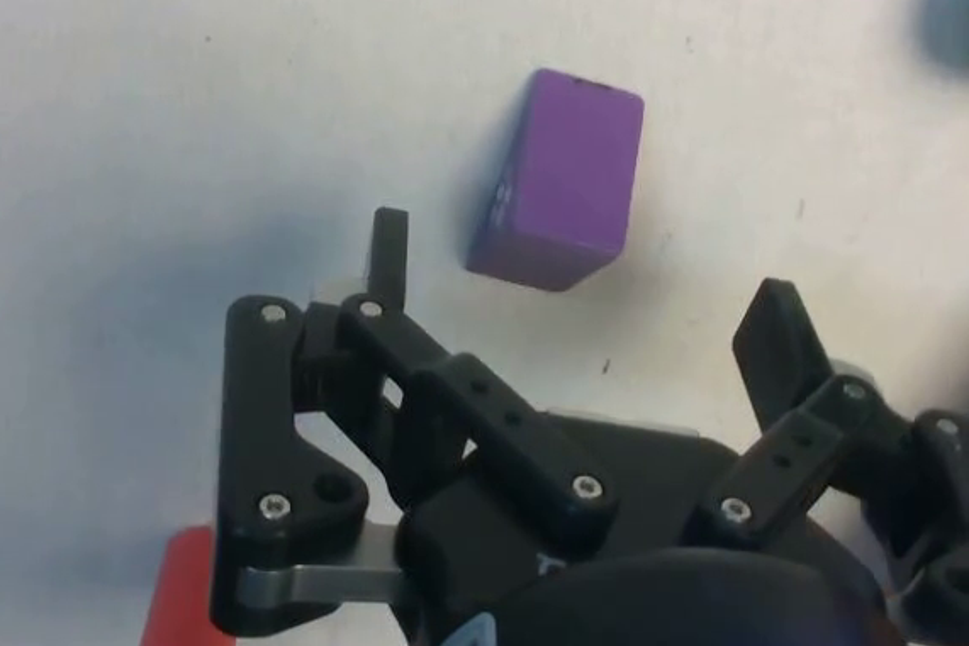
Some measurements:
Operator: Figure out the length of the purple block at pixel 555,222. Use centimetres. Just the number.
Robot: 5.5
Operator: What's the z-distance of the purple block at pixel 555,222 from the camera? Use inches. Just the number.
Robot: 9.6
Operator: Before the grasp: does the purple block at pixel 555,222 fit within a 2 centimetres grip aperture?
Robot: No
